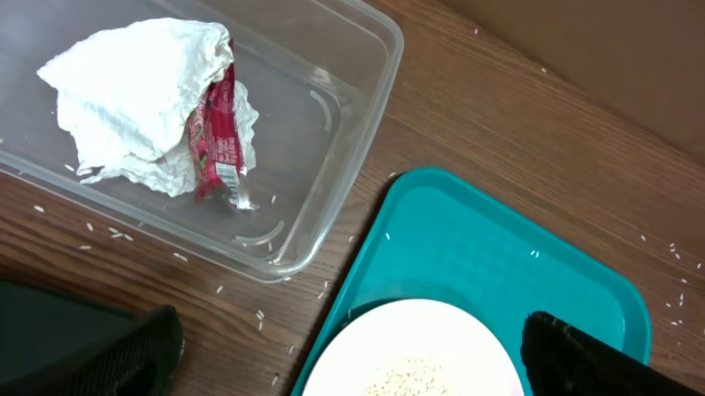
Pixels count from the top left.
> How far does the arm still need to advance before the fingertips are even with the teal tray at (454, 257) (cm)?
19.9cm more.
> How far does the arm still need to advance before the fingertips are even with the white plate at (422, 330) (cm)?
14.2cm more.
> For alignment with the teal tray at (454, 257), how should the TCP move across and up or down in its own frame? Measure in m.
You'd move 0.092m right and 0.120m down.
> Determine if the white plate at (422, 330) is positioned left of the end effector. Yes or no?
no
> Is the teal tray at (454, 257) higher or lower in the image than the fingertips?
In the image, the teal tray at (454, 257) appears higher than the fingertips.
